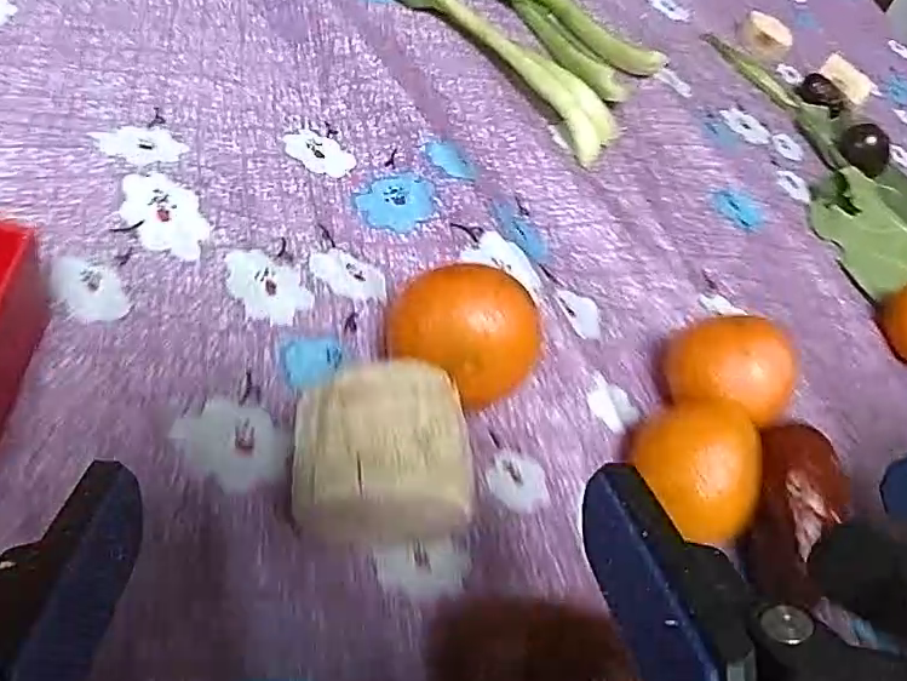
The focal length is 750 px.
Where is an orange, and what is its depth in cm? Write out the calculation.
Pixel: (463, 318)
Edge pixels: (404, 285), (530, 371)
Span in pixels = √((530 - 404)² + (371 - 285)²) = 153 px
Actual span ≈ 3.4 cm
Distance from the camera = focal length · actual span / span in pixels = 750 · 3.4 / 153 = 16.7 cm
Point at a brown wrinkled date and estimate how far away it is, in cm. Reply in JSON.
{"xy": [805, 493], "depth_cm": 15.6}
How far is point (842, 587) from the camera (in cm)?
11.7
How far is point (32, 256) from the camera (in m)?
0.14
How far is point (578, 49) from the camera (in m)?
0.29
